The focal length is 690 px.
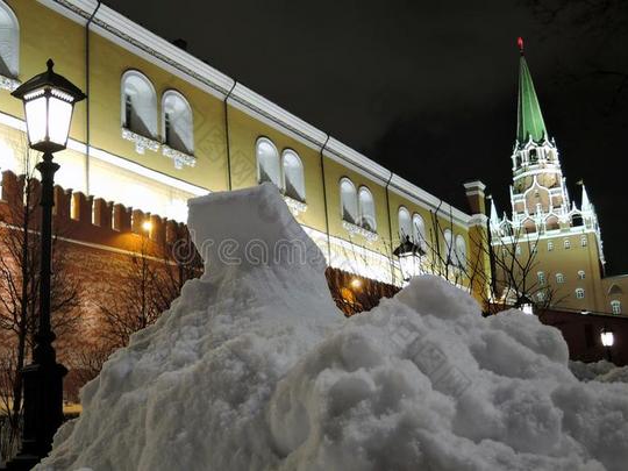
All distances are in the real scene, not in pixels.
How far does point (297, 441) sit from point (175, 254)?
1557 centimetres

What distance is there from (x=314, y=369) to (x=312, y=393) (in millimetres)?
123

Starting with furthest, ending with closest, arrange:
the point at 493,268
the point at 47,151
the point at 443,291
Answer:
the point at 493,268, the point at 47,151, the point at 443,291

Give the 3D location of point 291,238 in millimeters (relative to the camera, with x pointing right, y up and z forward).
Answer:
(-127, -20, 3854)

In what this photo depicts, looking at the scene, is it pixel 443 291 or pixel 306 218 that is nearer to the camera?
pixel 443 291

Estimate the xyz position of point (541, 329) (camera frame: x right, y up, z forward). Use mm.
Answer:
(924, -383, 2801)

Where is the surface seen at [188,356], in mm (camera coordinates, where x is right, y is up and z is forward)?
(-607, -587, 3328)

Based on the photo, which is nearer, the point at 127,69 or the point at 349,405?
the point at 349,405

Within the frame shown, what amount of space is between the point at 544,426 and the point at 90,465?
2022mm

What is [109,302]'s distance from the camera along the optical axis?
17573 mm

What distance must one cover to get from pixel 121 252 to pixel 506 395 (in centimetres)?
1711

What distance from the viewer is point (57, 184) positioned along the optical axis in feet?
59.7

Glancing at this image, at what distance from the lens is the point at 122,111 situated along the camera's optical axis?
2230 centimetres

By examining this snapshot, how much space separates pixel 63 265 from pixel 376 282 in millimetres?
7754

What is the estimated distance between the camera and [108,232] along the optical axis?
716 inches

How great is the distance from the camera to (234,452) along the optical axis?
259 centimetres

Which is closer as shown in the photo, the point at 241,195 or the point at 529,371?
the point at 529,371

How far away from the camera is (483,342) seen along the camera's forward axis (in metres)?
2.72

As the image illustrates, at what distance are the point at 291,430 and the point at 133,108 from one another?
891 inches

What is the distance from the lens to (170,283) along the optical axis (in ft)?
55.2

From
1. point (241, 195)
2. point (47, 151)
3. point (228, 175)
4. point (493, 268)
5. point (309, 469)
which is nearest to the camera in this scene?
point (309, 469)

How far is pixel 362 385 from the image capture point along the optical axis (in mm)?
2258

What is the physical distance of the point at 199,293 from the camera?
3791 mm
